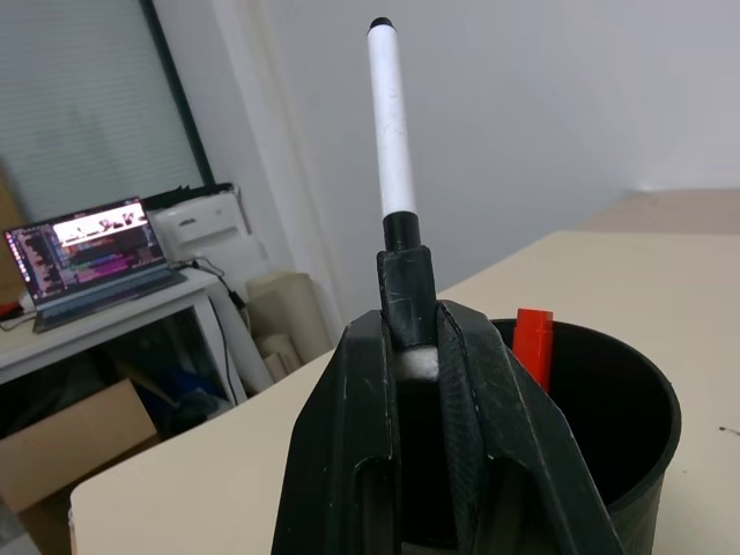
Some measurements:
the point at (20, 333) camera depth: 0.981 m
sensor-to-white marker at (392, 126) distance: 0.107 m
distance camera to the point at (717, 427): 0.241 m
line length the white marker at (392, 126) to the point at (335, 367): 0.061 m
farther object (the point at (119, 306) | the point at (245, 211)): the point at (245, 211)
